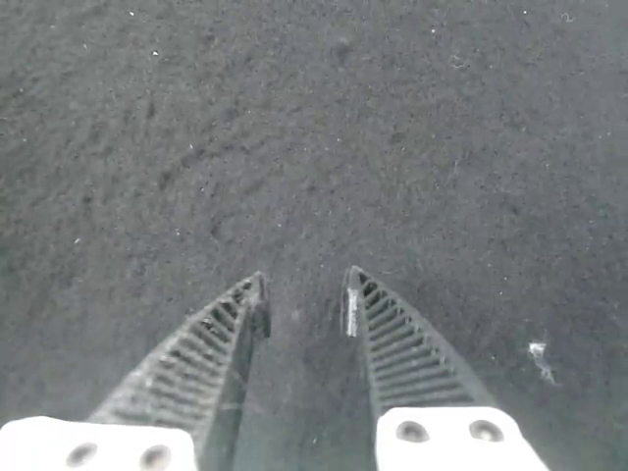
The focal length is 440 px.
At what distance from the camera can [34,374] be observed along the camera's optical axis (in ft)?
0.495

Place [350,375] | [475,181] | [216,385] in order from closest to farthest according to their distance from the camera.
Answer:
1. [216,385]
2. [350,375]
3. [475,181]

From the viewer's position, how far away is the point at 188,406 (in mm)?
88

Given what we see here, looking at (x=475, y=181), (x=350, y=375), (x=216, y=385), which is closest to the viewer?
(x=216, y=385)

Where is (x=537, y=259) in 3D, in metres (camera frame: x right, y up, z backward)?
(0.089, -0.012, -0.174)

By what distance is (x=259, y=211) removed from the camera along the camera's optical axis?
0.173 metres

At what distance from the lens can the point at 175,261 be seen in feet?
0.542

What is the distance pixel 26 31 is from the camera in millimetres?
189

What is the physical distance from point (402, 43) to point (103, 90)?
0.426 feet

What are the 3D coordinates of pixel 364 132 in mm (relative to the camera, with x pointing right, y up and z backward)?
(23, 40, -186)

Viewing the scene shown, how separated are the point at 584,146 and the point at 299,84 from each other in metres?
0.124

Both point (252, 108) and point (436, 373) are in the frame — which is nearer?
point (436, 373)

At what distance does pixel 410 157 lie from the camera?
18.3cm

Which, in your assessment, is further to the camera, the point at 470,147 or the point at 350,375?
the point at 470,147

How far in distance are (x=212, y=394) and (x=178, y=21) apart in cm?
16.7

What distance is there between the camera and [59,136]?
0.579 ft

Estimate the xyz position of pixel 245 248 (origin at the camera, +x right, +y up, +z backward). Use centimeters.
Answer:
(-2.4, -0.7, -16.8)

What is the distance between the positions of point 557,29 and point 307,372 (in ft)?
0.625

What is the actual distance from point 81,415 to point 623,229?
0.702 feet

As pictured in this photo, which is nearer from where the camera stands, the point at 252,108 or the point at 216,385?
the point at 216,385

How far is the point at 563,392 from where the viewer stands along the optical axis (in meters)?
0.160

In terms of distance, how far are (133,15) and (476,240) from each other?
0.173 meters

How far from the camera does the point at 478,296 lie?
16.8cm
